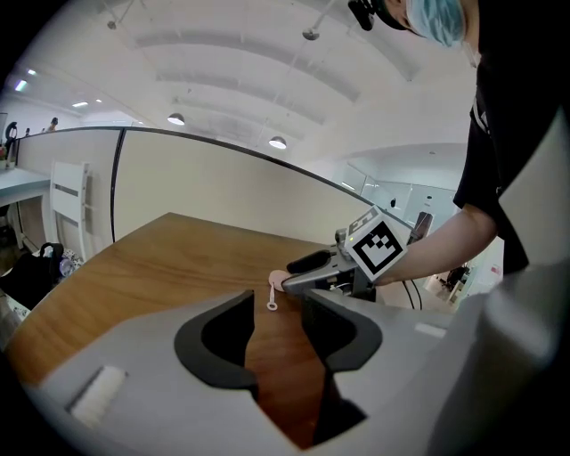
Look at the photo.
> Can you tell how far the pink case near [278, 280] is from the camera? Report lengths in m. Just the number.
0.236
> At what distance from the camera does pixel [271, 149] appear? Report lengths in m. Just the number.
5.511
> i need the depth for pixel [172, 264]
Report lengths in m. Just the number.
0.188
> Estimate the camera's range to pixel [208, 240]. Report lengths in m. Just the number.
0.313
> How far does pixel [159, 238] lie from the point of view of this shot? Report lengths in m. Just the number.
0.237
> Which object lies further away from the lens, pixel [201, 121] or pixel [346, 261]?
pixel [201, 121]
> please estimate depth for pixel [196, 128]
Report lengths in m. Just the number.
4.134
